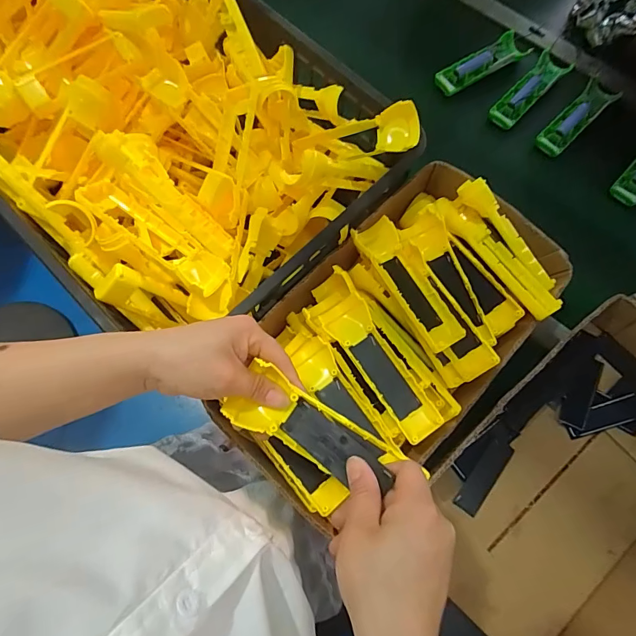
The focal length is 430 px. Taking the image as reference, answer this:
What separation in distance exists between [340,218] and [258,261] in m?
0.109

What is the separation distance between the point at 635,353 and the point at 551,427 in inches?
6.20

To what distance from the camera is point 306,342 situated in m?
0.482

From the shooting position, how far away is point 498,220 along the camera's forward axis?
0.518 meters

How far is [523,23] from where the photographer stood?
777 mm

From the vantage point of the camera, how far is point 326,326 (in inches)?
18.01

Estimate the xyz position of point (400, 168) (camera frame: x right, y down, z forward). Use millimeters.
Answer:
(94, -170, 485)

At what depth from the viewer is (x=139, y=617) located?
0.192 metres

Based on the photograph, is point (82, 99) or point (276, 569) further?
point (82, 99)

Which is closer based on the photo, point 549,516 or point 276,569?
point 276,569

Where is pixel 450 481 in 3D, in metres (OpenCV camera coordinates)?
(0.157, 0.194, 0.506)

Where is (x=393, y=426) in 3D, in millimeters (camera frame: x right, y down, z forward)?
(78, 112, 442)

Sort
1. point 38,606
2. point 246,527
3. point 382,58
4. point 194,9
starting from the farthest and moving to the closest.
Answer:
point 382,58, point 194,9, point 246,527, point 38,606

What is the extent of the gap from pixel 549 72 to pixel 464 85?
14.3 centimetres

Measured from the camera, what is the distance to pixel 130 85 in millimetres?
526

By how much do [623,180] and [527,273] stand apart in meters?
0.305

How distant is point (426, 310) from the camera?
48.2 centimetres

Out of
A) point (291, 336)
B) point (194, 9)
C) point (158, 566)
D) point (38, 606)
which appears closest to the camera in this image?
point (38, 606)

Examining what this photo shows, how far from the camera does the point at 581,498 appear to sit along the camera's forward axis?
51.0 cm

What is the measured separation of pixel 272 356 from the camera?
12.97 inches

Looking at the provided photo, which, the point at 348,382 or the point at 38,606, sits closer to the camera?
the point at 38,606

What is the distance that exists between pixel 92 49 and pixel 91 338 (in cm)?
38.8

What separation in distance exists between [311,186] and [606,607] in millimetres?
555
